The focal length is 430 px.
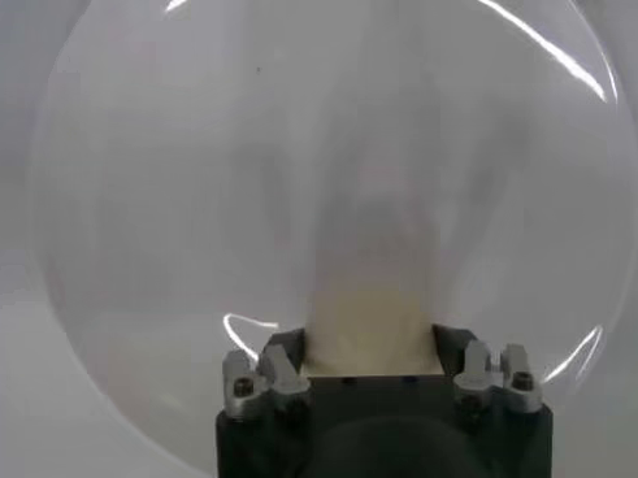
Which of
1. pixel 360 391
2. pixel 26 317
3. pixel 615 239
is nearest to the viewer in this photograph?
pixel 360 391

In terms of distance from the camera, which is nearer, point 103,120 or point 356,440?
point 356,440

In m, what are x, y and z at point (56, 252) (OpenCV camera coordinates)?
(-0.136, 0.007, 0.235)

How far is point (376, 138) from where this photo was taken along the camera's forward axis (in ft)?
0.769

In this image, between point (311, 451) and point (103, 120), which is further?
point (103, 120)

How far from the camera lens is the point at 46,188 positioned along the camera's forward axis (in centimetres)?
23.0

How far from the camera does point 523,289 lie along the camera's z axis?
23.4cm

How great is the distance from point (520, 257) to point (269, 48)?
0.597 feet

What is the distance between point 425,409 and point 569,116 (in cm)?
18.4

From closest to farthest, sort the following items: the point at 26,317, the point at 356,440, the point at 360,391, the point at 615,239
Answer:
1. the point at 356,440
2. the point at 360,391
3. the point at 615,239
4. the point at 26,317

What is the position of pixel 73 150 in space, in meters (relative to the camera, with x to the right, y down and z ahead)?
(-0.124, -0.045, 0.231)

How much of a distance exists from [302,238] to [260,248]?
0.079 feet

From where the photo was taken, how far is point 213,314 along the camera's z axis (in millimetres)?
248

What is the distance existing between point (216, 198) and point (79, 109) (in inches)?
3.10

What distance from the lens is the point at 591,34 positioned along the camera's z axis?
0.216 meters

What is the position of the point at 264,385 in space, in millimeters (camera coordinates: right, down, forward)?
(-20, 54, 158)

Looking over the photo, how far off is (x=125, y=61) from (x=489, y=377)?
22.9 centimetres

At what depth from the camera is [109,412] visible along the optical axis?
252 millimetres

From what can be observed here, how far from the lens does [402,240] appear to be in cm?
23.7

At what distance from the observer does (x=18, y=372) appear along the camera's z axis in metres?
0.255

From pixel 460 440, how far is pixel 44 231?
223mm

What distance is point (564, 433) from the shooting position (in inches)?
9.39

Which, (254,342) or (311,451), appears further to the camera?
(254,342)
